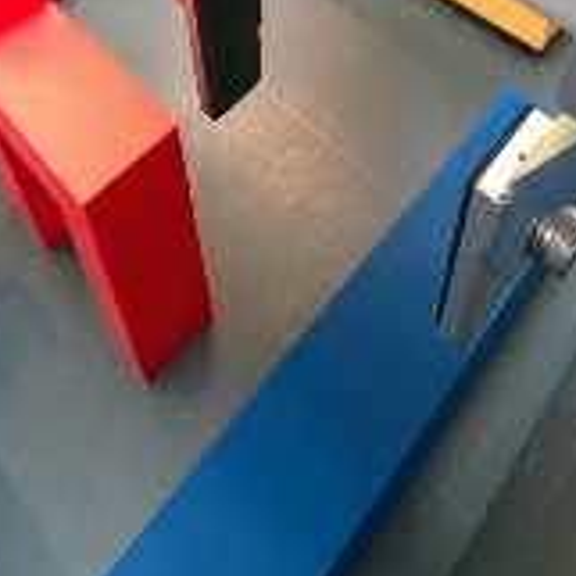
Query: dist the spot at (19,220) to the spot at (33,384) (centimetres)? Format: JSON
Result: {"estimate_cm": 6.0}
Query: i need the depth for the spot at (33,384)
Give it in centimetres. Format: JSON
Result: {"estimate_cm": 19.0}
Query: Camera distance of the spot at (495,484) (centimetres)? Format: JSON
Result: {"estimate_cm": 16.9}
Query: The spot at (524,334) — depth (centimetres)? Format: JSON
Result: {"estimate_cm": 19.3}
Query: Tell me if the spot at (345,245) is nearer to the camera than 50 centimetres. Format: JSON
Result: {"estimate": true}
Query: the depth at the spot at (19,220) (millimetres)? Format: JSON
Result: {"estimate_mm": 225}
